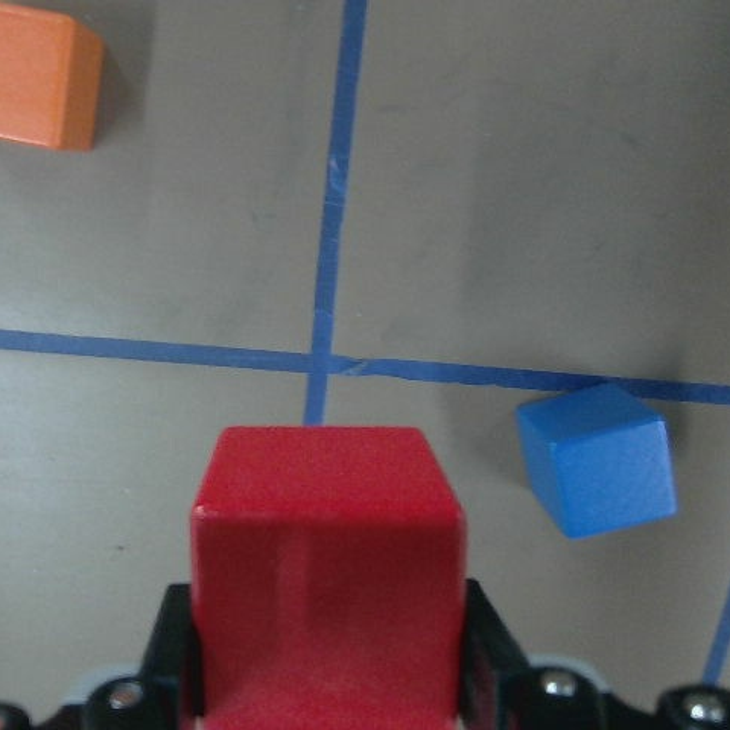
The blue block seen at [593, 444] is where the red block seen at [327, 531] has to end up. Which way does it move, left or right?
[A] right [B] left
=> [A] right
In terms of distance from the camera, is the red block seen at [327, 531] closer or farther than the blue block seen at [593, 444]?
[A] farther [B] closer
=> [B] closer
